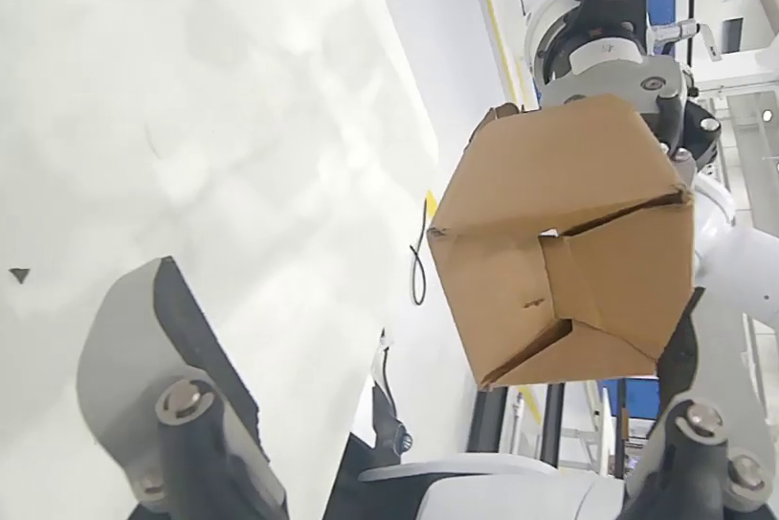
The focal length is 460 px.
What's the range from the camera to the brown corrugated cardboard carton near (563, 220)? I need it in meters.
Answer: 0.145
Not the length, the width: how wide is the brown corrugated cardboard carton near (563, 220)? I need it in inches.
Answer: 3.3
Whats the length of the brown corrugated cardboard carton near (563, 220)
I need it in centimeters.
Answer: 12.0
